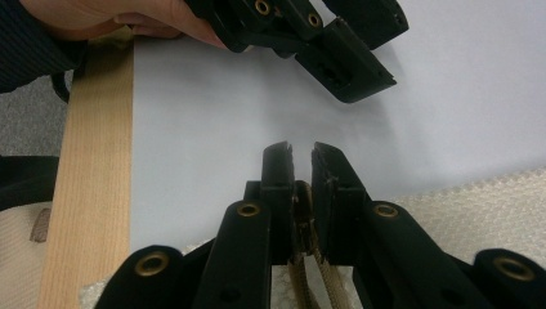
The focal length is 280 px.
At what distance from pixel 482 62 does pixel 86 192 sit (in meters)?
0.248

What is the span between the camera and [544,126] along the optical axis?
0.156 meters

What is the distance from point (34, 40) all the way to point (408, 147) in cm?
19.6

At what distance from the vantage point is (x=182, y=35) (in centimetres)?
17.8

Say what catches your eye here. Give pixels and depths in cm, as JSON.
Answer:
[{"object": "tan strap", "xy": [332, 283], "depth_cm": 8.8}]

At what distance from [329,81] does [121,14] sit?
106 millimetres

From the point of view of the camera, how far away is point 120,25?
0.546 feet

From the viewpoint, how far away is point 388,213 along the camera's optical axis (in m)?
0.067

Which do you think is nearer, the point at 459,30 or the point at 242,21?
the point at 242,21

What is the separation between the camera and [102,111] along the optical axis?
176 millimetres

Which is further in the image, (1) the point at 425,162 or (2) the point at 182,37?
(2) the point at 182,37

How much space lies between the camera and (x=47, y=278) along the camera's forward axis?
0.137 meters

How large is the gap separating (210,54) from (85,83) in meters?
0.090

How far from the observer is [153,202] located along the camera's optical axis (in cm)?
13.5

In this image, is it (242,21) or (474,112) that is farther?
(474,112)

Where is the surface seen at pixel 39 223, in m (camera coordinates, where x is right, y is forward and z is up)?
(-0.151, 0.180, -0.045)

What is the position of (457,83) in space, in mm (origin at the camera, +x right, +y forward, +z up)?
(112, 167, 43)

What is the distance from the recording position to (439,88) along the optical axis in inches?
6.51
